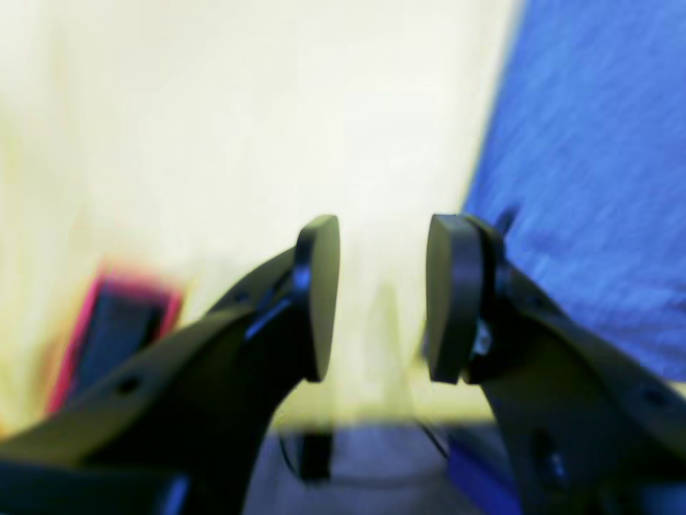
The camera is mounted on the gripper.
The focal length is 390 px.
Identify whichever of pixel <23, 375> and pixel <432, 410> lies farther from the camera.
Pixel <432, 410>
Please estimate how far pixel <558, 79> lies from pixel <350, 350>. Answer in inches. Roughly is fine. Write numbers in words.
Eight inches
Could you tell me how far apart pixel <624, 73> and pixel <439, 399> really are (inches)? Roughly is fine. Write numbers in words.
Nine inches
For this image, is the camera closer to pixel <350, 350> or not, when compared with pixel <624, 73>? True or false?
True
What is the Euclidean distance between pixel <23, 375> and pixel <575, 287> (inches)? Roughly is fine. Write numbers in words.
Eleven inches
